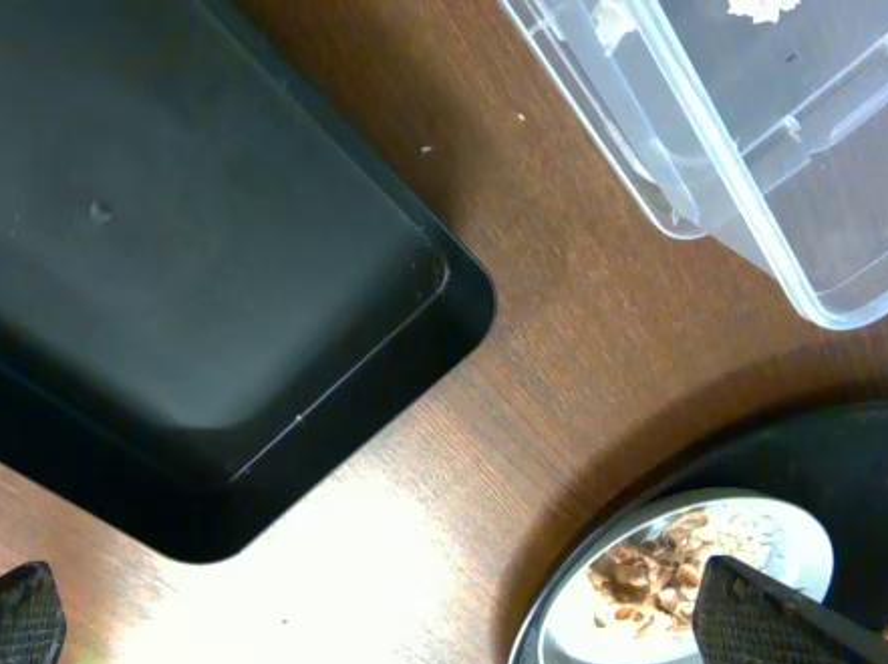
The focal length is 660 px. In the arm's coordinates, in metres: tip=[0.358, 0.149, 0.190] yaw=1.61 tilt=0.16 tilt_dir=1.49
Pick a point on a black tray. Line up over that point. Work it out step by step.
Black tray: at (85, 238)
Going straight down, the gripper lands at: (311, 231)
Error right in the picture ≈ -0.087 m
Error up in the picture ≈ 0.000 m
Picture right, in the arm's axes = (cos(yaw), sin(yaw)) = (cos(1.61), sin(1.61)) = (-0.039, 0.999)
Picture up, in the arm's axes = (-sin(yaw), cos(yaw)) = (-0.999, -0.039)
Move = error right × picture right + error up × picture up = -0.087 × (-0.039, 0.999) + 0.000 × (-0.999, -0.039) = (0.003, -0.087) m
New position = tip + move = (0.358, 0.149) + (0.003, -0.087) = (0.361, 0.062) m
Length of the move = √(0.003² + (-0.087)²) = 0.087 m
Already lined up (within 0.02 m)? 0.087 ≥ 0.02, so no
